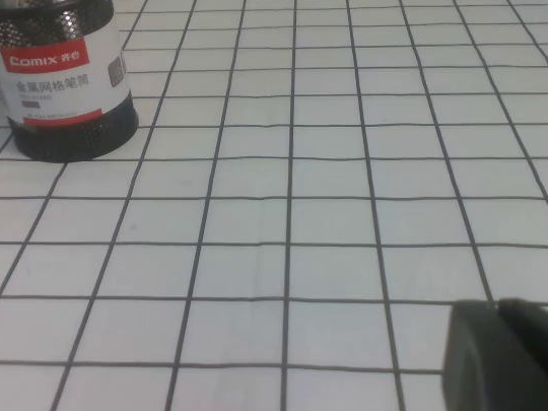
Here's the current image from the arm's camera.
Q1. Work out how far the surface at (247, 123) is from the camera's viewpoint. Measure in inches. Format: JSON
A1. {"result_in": 16.6}

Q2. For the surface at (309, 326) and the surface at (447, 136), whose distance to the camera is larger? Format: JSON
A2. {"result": "surface at (447, 136)"}

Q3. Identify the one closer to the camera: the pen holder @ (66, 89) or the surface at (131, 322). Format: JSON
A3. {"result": "surface at (131, 322)"}

